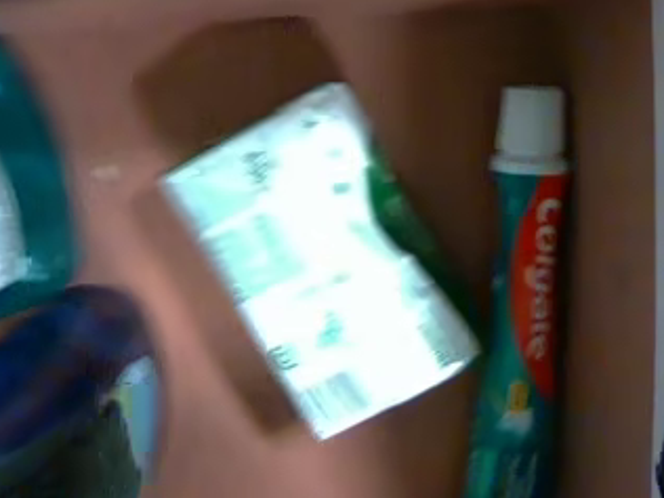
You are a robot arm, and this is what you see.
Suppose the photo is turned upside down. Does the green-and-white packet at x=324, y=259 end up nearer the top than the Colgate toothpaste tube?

no

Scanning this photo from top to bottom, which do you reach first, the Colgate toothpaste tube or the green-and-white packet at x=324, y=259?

the green-and-white packet

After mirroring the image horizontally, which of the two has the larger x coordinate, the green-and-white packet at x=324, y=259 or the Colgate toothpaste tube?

the green-and-white packet

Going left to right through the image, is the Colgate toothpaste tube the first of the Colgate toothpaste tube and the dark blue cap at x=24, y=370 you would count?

no

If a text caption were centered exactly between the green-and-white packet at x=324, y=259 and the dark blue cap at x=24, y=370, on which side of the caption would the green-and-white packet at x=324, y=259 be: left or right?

right

